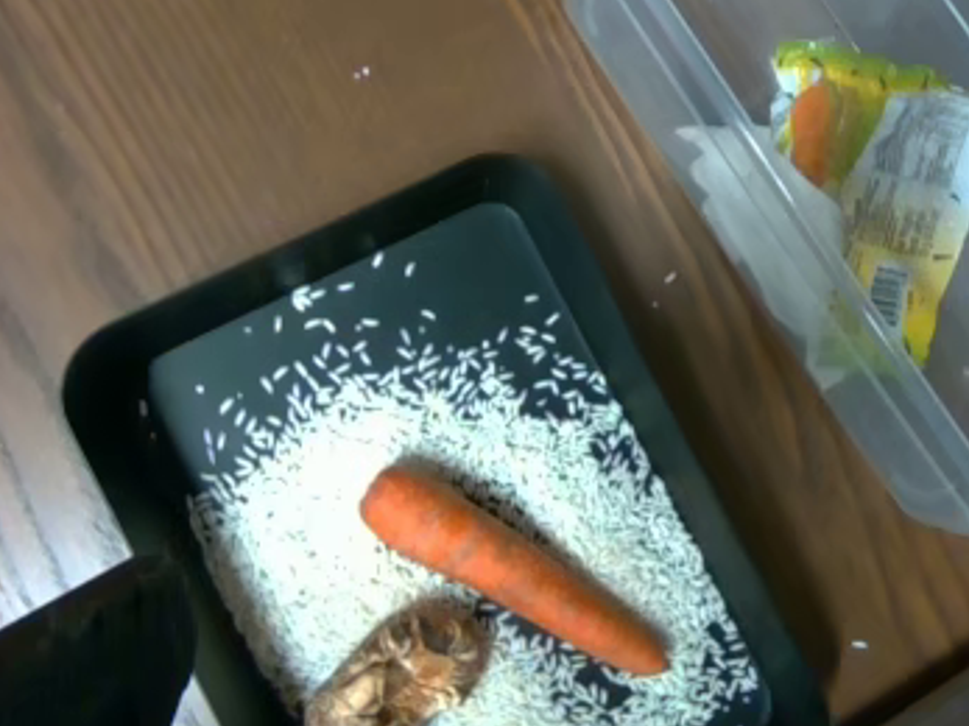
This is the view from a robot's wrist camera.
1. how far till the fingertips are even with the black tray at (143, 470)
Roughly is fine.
20cm or so.
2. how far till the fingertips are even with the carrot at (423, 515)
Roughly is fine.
19cm or so.
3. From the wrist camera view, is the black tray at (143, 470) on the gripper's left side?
Yep.
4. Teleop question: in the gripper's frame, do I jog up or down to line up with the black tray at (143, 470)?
Move the gripper down.
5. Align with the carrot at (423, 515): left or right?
Left!
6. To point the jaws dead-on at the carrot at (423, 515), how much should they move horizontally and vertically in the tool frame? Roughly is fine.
You'd move 7cm left and 15cm down.
